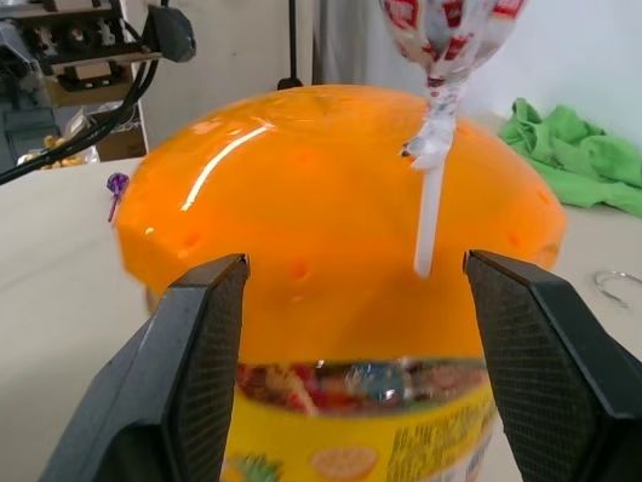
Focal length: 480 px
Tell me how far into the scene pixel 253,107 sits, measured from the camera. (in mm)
About 173 mm.
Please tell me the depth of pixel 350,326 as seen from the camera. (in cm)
Around 11.9 cm.
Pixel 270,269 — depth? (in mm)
It's roughly 117 mm from the lens.
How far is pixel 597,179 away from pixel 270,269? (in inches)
It comes to 24.8 in.
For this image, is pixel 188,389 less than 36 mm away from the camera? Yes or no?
no
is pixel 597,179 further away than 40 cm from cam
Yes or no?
yes
